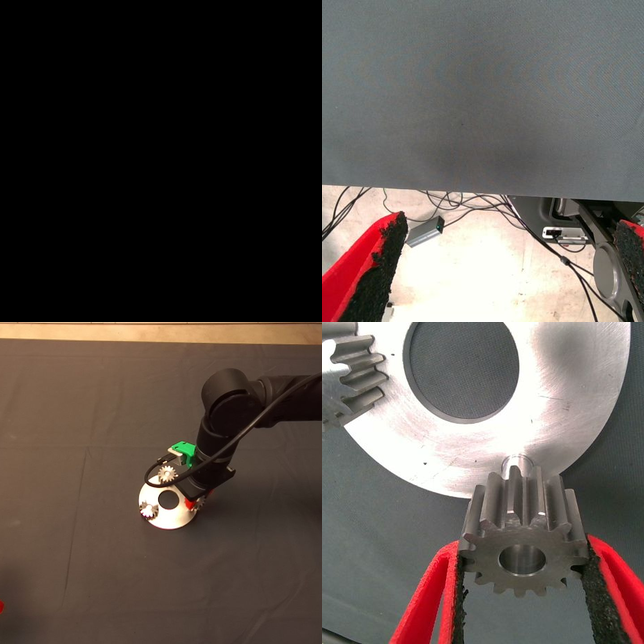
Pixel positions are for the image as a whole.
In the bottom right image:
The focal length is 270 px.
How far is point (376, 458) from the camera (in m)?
0.15
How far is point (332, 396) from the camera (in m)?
0.10
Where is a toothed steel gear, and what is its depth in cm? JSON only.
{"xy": [521, 543], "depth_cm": 8.1}
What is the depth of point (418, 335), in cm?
11.9
